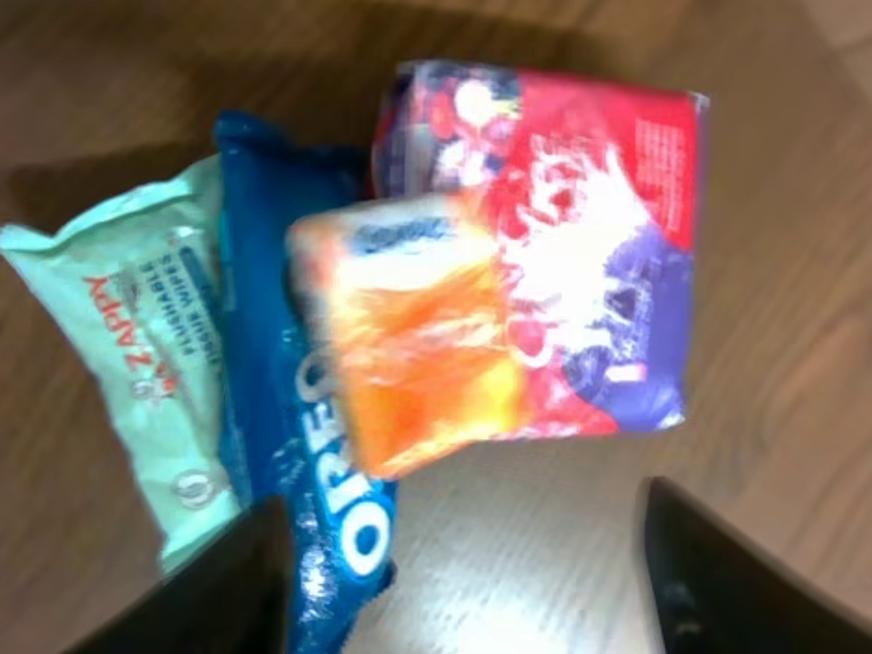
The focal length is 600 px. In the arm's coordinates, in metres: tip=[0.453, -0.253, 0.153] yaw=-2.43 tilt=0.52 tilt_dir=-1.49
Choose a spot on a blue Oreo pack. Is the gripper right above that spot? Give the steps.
Blue Oreo pack: pixel (283, 442)
Where the gripper would land: (360, 434)
Gap right in the image ≈ -0.020 m
Gap up in the image ≈ -0.006 m
Image right, in the arm's axes = (cos(yaw), sin(yaw)) = (cos(-2.43), sin(-2.43)) = (-0.757, -0.653)
Image up, in the arm's axes = (-sin(yaw), cos(yaw)) = (0.653, -0.757)
Move = gap right × image right + gap up × image up = -0.020 × (-0.757, -0.653) + (-0.006) × (0.653, -0.757) = (0.011, 0.018) m
New position = tip + move = (0.453, -0.253) + (0.011, 0.018) = (0.464, -0.235) m
Distance to move = √(0.011² + 0.018²) = 0.021 m
Lined up (within 0.02 m)? 0.021 ≥ 0.02, so no
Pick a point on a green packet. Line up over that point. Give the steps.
Green packet: pixel (122, 281)
Where the gripper would land: (360, 434)
Gap right in the image ≈ -0.069 m
Gap up in the image ≈ 0.045 m
Image right, in the arm's axes = (cos(yaw), sin(yaw)) = (cos(-2.43), sin(-2.43)) = (-0.757, -0.653)
Image up, in the arm's axes = (-sin(yaw), cos(yaw)) = (0.653, -0.757)
Move = gap right × image right + gap up × image up = -0.069 × (-0.757, -0.653) + 0.045 × (0.653, -0.757) = (0.082, 0.011) m
New position = tip + move = (0.453, -0.253) + (0.082, 0.011) = (0.535, -0.242) m
Distance to move = √(0.082² + 0.011²) = 0.083 m
Already lined up (within 0.02 m)? 0.083 ≥ 0.02, so no
